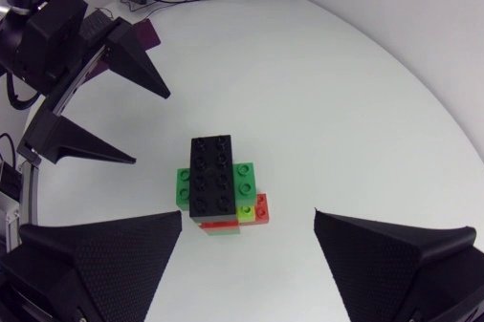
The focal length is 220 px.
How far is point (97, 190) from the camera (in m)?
0.26
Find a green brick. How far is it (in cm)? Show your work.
Pixel: (245, 190)
Edge pixels: (243, 164), (246, 206)
Apparent span = sqrt((246 - 243)^2 + (206 - 164)^2) = 42 px
True span: about 3.3 cm
Distance = focal length * true span / apparent span = 220 * 3.3 / 42 = 17.3 cm
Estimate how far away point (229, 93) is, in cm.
35.1
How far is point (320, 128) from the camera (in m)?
0.31
